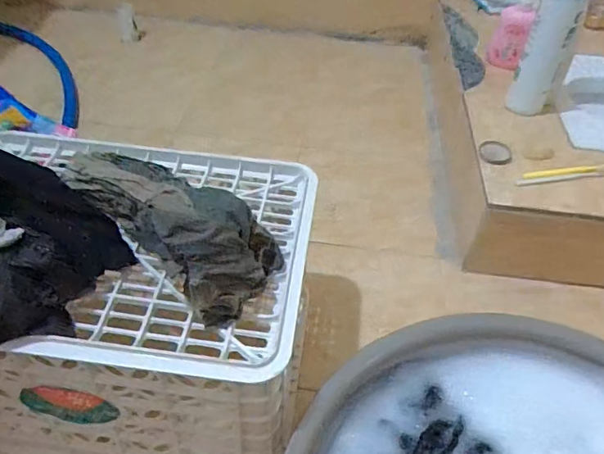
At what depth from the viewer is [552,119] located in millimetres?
1043

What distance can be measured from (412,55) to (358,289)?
1.057 metres

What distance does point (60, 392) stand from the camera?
0.577m

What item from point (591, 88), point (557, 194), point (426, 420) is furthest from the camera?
point (591, 88)

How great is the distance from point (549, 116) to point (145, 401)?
0.927 m

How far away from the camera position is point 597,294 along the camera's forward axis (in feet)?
3.097

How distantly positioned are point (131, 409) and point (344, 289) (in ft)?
1.437

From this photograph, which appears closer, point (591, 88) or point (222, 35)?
point (591, 88)

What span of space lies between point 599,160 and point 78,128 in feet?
3.651

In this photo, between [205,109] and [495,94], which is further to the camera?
[205,109]

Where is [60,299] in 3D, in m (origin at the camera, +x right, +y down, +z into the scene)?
(-0.242, 0.072, 0.513)

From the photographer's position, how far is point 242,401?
520 mm

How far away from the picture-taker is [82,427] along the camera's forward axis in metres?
0.636

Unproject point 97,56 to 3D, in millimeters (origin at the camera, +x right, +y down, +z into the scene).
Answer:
(-582, -486, 1463)

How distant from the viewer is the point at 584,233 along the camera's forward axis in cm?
88.1

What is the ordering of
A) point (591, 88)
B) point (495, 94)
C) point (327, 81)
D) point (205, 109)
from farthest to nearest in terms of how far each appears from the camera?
point (327, 81) → point (205, 109) → point (591, 88) → point (495, 94)

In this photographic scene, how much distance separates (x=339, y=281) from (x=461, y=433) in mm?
364

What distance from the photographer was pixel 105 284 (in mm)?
547

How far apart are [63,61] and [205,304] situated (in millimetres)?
1187

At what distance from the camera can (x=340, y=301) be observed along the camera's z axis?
0.892 m

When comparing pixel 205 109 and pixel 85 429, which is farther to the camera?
pixel 205 109

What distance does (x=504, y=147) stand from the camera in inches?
36.80

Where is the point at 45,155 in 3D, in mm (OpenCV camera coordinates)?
(-366, -102, 731)
